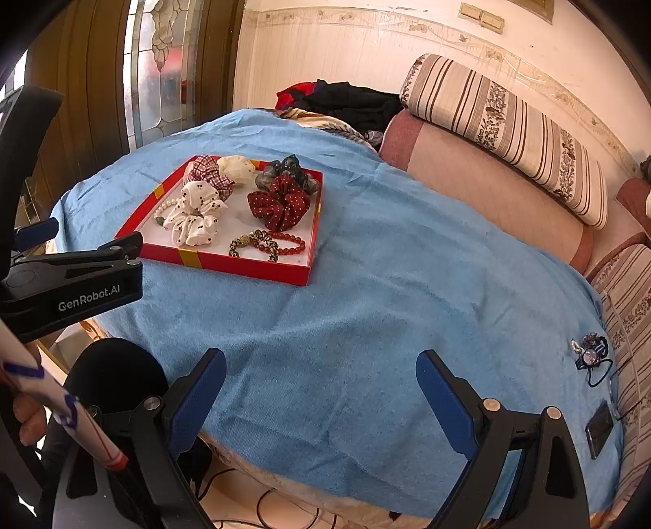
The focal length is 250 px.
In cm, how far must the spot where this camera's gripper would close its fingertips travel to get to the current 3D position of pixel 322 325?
12.6

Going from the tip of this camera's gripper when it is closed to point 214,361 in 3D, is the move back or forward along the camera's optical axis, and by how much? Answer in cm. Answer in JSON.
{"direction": "back", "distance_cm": 3.0}

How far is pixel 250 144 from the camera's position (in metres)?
0.557

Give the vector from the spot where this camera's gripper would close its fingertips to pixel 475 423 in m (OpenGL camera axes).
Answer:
(0.050, -0.010, 0.068)

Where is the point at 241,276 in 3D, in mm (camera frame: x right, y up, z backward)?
(-93, 6, -281)

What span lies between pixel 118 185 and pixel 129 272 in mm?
471

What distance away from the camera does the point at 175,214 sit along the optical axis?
0.936 ft

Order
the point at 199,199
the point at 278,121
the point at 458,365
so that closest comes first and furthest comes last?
the point at 458,365 < the point at 199,199 < the point at 278,121

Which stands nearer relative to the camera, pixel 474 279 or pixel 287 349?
pixel 287 349

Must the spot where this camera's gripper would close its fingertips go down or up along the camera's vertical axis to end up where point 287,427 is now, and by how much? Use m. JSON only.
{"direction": "down", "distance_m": 0.088}

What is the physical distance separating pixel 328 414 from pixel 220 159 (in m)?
0.441

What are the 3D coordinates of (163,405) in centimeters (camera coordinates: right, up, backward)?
(-5.4, -4.3, -6.6)

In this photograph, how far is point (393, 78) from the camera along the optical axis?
71.0 centimetres

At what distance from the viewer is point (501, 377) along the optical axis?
246 mm

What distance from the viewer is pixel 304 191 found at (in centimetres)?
38.9

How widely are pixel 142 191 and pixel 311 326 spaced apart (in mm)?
405

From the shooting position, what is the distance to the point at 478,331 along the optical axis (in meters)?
0.291

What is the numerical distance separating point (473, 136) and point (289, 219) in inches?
22.52

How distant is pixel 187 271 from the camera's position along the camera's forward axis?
0.269 m

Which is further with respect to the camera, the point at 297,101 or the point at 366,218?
the point at 297,101

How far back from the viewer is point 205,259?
0.263 meters

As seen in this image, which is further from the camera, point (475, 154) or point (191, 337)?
point (475, 154)

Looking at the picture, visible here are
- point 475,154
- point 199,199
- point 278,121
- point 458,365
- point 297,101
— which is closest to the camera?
point 458,365

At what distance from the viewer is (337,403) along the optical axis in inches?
8.18

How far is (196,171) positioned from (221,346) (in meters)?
0.255

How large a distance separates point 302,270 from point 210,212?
0.473ft

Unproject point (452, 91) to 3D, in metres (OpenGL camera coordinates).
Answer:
(0.369, 0.535, -0.477)
